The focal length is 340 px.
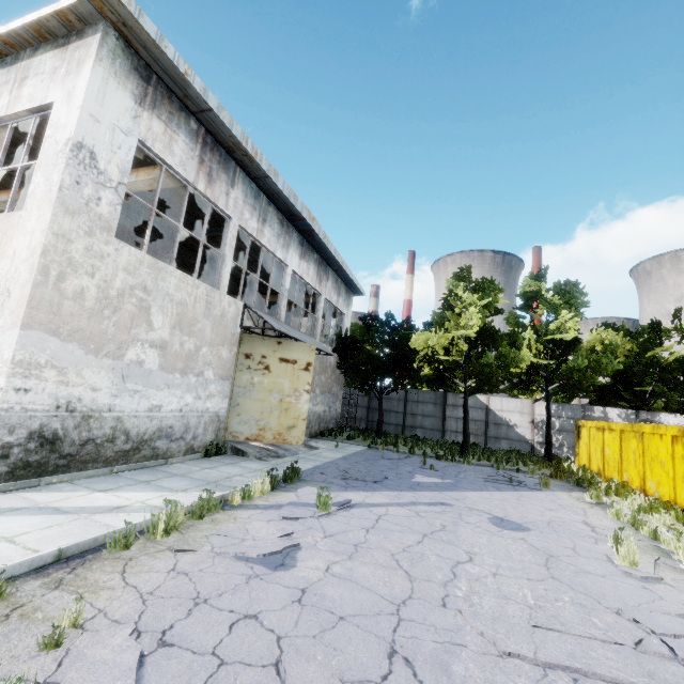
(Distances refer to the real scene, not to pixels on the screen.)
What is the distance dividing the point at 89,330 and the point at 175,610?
6.38 metres

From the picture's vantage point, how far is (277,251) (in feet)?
48.3

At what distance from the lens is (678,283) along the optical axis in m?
76.9

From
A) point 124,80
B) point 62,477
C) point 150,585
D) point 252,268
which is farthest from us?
point 252,268

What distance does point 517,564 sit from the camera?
5.48m

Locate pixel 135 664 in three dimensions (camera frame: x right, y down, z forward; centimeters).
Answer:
(-162, 253, 268)

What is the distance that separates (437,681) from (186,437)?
9277mm

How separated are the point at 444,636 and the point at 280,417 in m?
9.69

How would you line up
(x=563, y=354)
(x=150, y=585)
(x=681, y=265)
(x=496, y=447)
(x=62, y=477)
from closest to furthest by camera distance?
(x=150, y=585)
(x=62, y=477)
(x=563, y=354)
(x=496, y=447)
(x=681, y=265)

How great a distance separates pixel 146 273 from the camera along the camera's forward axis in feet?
28.9

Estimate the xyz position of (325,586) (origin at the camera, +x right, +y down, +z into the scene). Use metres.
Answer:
(-0.20, 3.01, 4.21)

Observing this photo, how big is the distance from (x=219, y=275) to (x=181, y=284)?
6.12ft

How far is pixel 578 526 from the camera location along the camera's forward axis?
8000mm

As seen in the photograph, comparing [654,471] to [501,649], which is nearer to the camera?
[501,649]

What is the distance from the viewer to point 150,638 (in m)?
3.04

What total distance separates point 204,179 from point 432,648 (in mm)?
11924

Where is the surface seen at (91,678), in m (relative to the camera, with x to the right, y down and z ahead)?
(-1.87, 2.51, 2.56)

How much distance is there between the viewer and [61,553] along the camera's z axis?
13.5 feet

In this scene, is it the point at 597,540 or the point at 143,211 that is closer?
the point at 597,540

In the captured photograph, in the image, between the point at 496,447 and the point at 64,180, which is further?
the point at 496,447

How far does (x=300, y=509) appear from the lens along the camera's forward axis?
6848mm

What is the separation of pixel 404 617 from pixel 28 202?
9.91 metres

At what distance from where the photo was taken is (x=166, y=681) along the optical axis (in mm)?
2629
